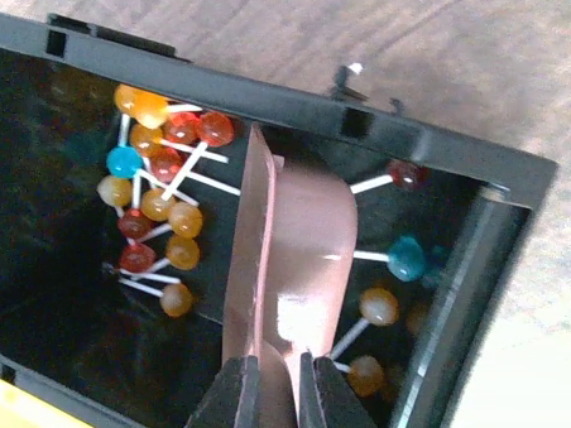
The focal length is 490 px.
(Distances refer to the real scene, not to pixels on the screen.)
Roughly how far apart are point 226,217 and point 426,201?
0.084m

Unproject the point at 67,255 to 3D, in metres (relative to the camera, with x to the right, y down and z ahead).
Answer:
(-0.096, 0.018, 0.213)

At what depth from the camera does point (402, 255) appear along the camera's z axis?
0.638 feet

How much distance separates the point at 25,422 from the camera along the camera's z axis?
214 mm

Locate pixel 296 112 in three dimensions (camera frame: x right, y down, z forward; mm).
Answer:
(3, -25, 123)

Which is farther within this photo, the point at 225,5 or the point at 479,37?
the point at 225,5

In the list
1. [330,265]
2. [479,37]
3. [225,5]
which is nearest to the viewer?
[330,265]

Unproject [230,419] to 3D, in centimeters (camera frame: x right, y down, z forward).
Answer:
(-0.8, 2.9, 6.9)

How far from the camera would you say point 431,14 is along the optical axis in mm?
181

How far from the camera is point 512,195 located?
0.136m

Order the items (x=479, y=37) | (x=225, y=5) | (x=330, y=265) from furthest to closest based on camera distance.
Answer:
(x=225, y=5), (x=479, y=37), (x=330, y=265)

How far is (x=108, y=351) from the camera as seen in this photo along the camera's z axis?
0.183 m

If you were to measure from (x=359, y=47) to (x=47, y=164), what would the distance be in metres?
0.129

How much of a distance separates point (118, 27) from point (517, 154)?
0.579 feet

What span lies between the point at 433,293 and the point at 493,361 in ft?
0.116

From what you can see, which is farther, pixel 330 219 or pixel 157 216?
pixel 157 216

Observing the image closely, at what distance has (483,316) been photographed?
0.494 feet

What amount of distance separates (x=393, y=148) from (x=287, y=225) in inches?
1.28

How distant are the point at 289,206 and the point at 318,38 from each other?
10.2 cm

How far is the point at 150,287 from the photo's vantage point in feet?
0.761

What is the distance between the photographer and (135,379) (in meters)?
0.173

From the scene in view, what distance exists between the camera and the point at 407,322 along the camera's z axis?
20.4cm

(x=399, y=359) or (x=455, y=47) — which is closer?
(x=455, y=47)
